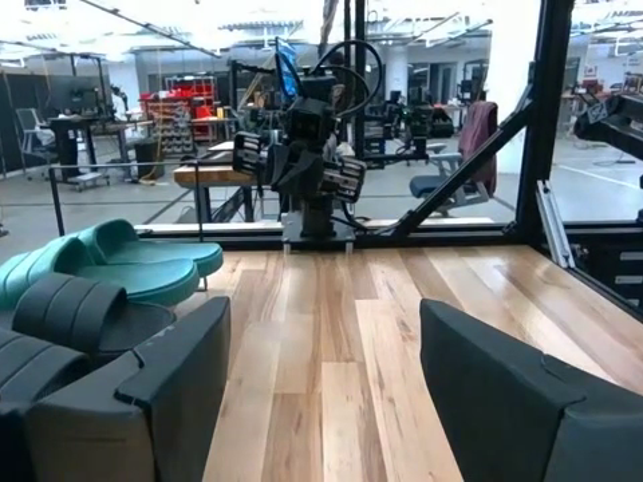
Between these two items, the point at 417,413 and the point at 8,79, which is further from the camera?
the point at 8,79

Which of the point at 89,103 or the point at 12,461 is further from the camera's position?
the point at 89,103

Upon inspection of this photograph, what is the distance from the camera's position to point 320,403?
378 millimetres

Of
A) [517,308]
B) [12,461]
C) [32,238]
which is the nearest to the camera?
[12,461]

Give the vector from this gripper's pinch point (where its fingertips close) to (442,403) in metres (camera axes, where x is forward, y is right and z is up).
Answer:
(-0.017, 0.023, -0.015)

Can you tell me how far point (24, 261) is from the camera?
0.430 meters

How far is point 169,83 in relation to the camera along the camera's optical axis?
4549 millimetres

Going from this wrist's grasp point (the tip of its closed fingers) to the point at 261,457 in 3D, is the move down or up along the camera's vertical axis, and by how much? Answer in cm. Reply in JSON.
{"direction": "down", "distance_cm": 14.2}

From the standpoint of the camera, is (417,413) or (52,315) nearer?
(52,315)

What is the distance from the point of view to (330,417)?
361 millimetres

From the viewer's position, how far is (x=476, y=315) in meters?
0.530

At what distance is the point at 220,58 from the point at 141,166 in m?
1.463

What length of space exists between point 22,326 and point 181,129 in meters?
4.721

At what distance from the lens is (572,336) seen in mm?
483

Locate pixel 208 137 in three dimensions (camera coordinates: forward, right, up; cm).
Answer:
(466.3, -124.0, 113.1)

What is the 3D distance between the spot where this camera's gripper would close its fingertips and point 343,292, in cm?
48.8

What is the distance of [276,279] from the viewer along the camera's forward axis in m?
0.638

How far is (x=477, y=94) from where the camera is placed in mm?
4410

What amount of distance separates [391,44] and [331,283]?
430.3cm

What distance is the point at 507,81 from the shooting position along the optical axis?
14.027 feet

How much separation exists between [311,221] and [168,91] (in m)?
4.422

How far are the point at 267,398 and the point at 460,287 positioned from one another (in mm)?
335

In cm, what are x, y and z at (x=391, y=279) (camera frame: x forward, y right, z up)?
(63.4, 10.0, -5.5)

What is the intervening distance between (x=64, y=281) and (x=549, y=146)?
70.2 centimetres

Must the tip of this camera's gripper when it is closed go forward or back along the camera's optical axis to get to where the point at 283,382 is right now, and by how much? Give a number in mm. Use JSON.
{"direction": "forward", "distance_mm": 296}

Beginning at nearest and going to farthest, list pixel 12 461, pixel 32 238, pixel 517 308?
pixel 12 461 < pixel 517 308 < pixel 32 238

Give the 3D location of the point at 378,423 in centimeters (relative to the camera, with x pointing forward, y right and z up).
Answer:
(35.5, 4.6, -14.9)
